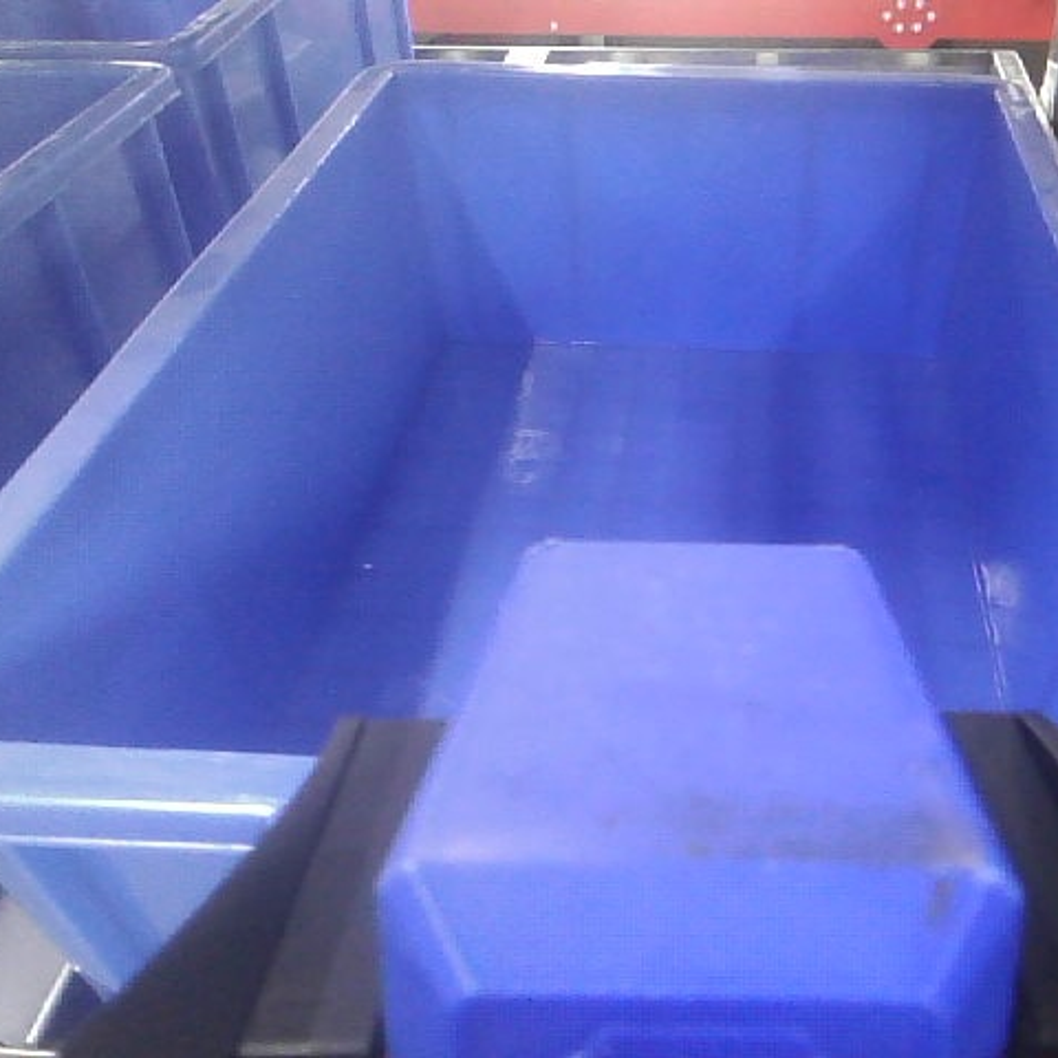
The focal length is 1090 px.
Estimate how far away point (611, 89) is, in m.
0.592
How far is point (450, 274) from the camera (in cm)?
64.9
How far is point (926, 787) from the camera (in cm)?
7.4
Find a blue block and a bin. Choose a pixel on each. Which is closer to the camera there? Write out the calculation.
Blue block: at (697, 836), depth ≈ 6.9 cm
Bin: at (609, 303), depth ≈ 66.5 cm
Comparison: 6.9 < 66.5
Closer to the camera: blue block
